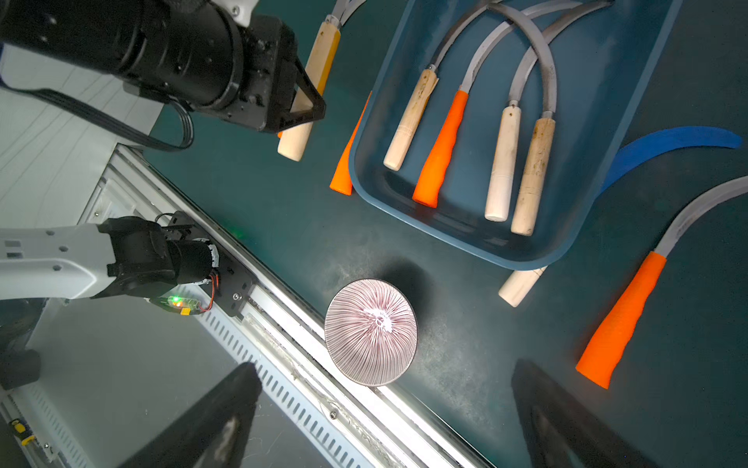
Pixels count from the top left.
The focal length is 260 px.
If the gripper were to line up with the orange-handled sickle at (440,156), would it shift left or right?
right

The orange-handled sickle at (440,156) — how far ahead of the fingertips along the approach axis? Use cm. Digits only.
27.3

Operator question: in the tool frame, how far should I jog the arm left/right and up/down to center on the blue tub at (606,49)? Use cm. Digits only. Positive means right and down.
26.8, -12.8

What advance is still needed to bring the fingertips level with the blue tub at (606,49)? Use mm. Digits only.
306

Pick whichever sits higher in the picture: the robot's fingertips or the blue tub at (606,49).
the blue tub at (606,49)

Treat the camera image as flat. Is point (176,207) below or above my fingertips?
above

